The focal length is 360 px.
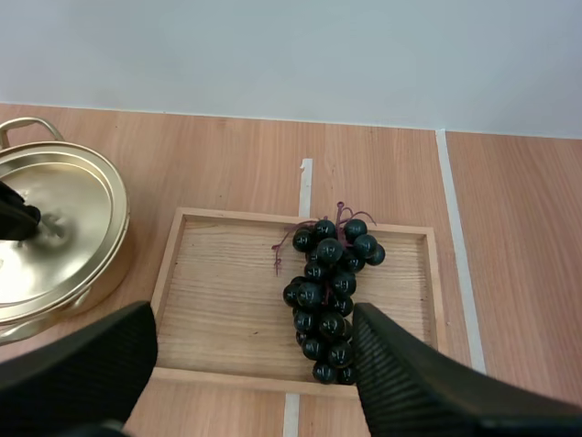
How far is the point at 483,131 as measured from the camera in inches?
17.28

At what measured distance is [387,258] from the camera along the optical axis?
1.152 feet

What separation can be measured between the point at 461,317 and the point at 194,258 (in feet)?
0.862

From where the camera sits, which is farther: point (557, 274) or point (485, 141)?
point (485, 141)

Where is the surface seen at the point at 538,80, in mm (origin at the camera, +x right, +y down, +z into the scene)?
(261, -146, 369)

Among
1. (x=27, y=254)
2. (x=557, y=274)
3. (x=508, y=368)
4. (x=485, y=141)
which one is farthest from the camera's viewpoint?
(x=485, y=141)

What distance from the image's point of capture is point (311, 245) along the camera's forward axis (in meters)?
0.319

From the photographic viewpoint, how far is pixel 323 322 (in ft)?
0.889

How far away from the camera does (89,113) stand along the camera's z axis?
1.495ft

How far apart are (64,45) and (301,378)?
413 mm

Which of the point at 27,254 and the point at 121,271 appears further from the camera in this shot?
the point at 121,271

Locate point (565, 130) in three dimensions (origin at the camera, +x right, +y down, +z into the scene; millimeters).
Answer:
(337, -107, 427)

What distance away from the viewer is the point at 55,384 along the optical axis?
0.231ft

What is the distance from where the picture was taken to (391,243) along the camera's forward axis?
359mm

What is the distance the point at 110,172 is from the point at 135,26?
15.2 centimetres

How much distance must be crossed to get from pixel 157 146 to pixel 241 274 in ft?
0.656

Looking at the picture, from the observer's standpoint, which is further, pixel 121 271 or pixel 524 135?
pixel 524 135

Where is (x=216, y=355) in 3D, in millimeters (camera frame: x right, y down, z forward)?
(-65, 120, 308)

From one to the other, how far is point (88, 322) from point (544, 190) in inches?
19.71

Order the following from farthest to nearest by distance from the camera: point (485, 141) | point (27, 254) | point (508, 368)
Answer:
point (485, 141), point (508, 368), point (27, 254)

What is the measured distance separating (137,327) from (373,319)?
0.069m

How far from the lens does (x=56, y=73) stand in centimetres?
41.4

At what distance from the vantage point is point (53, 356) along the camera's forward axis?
74mm
